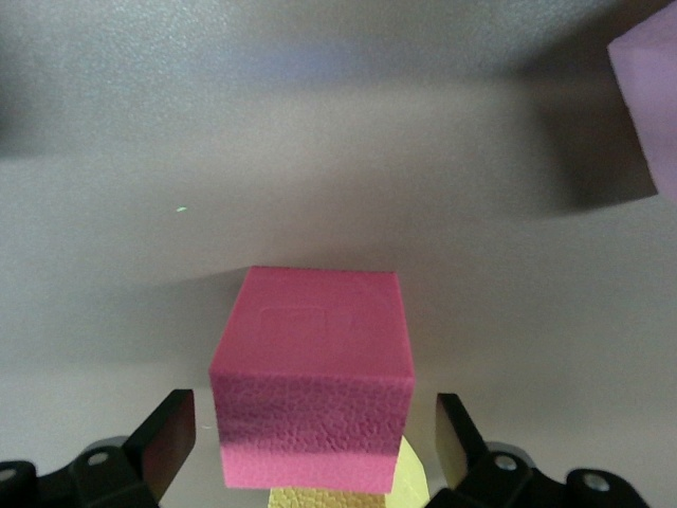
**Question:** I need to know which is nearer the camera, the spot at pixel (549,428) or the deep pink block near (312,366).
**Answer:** The deep pink block near (312,366)

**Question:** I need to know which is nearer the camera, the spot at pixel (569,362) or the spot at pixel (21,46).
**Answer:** The spot at pixel (21,46)

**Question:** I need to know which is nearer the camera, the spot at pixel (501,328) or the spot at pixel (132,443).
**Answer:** The spot at pixel (132,443)

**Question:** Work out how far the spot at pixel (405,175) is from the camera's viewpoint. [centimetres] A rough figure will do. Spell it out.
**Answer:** Fifteen centimetres

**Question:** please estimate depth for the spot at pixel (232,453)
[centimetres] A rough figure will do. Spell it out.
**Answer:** Fourteen centimetres

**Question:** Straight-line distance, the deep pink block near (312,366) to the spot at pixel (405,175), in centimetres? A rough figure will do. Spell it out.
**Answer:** Eight centimetres

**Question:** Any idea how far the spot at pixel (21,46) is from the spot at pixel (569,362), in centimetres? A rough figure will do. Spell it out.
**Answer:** Twenty-five centimetres

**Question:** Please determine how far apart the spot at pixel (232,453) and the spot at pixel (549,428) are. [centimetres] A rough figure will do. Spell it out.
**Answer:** Seventeen centimetres

